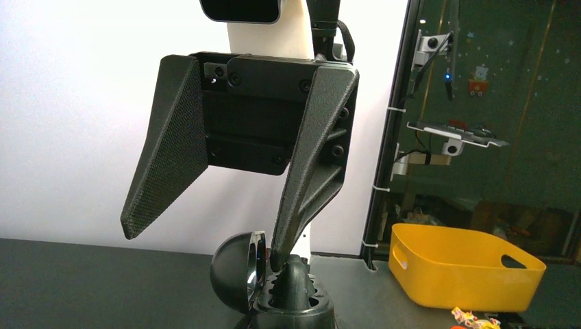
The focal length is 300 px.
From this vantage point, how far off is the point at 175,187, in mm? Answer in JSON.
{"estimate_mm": 153}
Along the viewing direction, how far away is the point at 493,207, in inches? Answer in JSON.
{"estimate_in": 103.6}
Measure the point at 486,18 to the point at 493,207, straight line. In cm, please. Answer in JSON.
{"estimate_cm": 158.2}
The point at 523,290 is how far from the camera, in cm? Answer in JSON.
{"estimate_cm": 62.3}
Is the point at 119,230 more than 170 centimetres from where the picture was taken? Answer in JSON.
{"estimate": false}
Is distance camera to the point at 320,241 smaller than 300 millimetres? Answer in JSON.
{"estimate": false}
